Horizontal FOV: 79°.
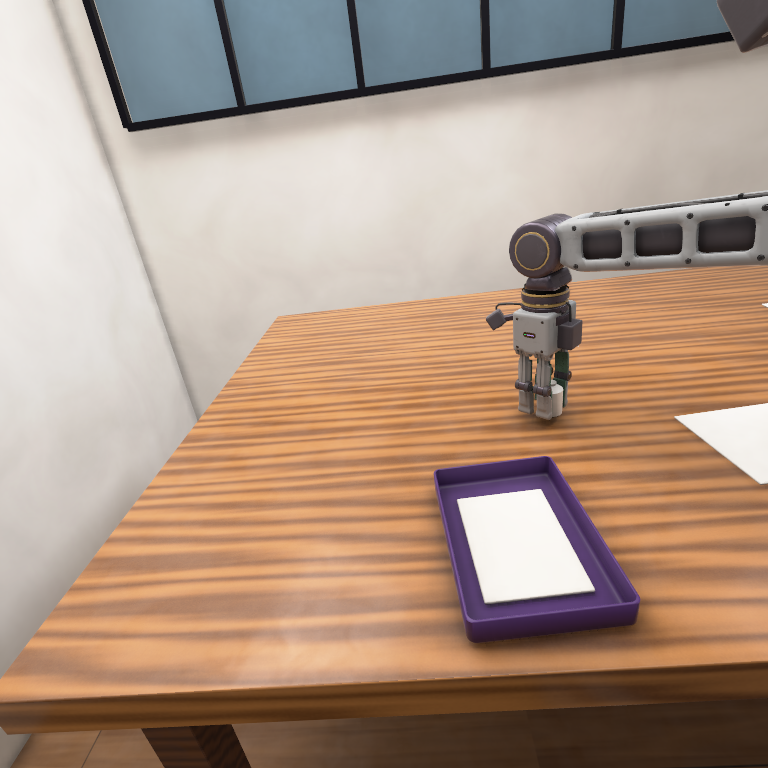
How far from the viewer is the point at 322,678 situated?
395mm

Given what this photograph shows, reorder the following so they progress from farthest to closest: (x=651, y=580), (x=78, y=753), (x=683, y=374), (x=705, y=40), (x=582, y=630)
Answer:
(x=705, y=40) → (x=78, y=753) → (x=683, y=374) → (x=651, y=580) → (x=582, y=630)

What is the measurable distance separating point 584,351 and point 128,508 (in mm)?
1574

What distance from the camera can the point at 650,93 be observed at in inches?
62.64

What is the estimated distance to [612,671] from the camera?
1.221 feet

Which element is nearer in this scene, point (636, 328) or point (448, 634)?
point (448, 634)

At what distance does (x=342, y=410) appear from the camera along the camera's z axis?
0.829m

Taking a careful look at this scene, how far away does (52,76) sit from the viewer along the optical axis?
58.49 inches

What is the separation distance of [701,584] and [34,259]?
1684 millimetres

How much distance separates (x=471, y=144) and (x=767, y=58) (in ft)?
3.265

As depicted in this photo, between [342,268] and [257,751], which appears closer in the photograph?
[257,751]

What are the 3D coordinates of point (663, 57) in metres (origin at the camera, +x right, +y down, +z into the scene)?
(0.935, -1.093, 1.546)

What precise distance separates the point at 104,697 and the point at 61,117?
178.2cm

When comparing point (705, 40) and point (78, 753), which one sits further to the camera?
point (705, 40)

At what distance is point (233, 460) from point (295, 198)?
133.5cm

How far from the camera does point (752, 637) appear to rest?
38.1cm

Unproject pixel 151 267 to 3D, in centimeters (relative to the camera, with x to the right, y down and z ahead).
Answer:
(-95.3, -47.7, 189.3)

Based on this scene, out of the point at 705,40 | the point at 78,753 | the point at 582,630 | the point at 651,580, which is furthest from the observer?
the point at 705,40

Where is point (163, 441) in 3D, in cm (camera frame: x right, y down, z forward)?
(-90.8, 23.7, 190.2)

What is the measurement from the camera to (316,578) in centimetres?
49.3

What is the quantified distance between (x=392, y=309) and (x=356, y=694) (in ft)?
3.540

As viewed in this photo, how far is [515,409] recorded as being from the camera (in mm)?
756

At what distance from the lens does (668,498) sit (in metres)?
0.534
